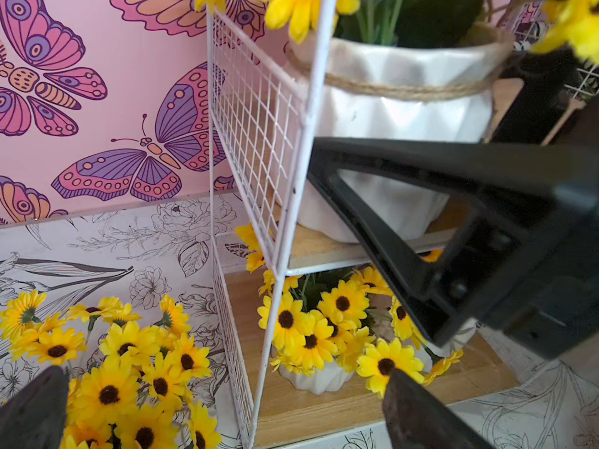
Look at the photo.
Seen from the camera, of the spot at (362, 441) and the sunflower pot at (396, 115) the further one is the spot at (362, 441).
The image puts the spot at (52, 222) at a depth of 45.6 cm.
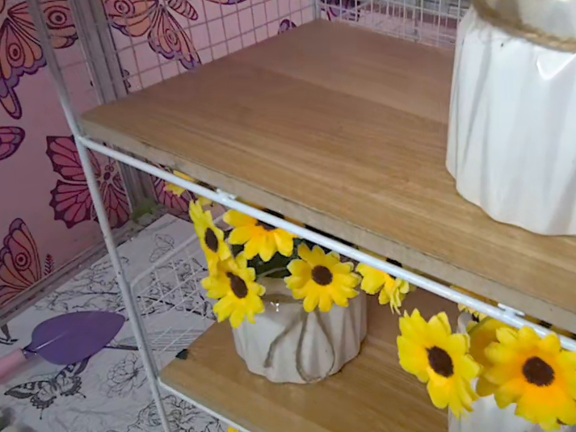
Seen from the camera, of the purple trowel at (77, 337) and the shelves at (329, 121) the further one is the purple trowel.
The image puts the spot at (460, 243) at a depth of 19.0 cm.
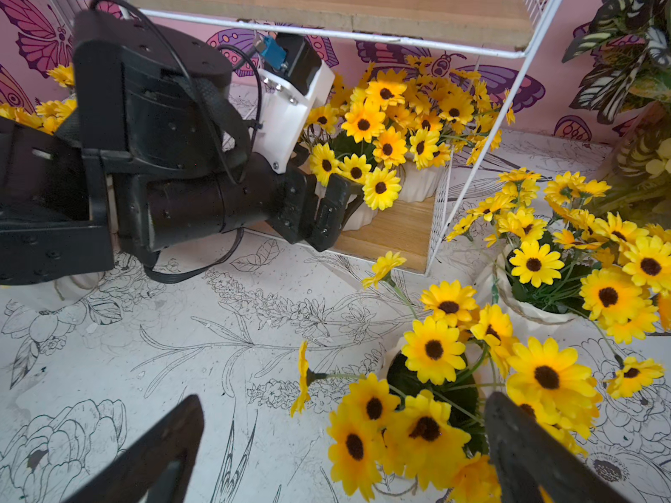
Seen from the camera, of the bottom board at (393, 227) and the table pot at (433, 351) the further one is the bottom board.
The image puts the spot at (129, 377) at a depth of 30.7 cm.
